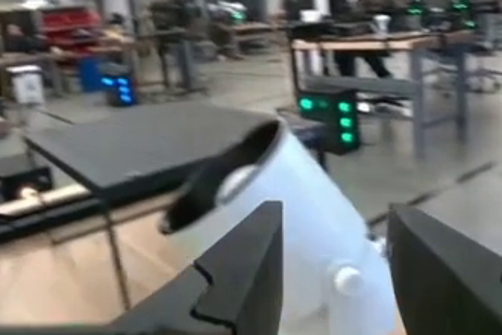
<question>Q: fingertip offset to the white cup at (296, 247) in gripper frame in m? Format: JSON Use signs: + is right and down and forward.</question>
<answer>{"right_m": -0.010, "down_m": 0.106, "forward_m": 0.154}</answer>
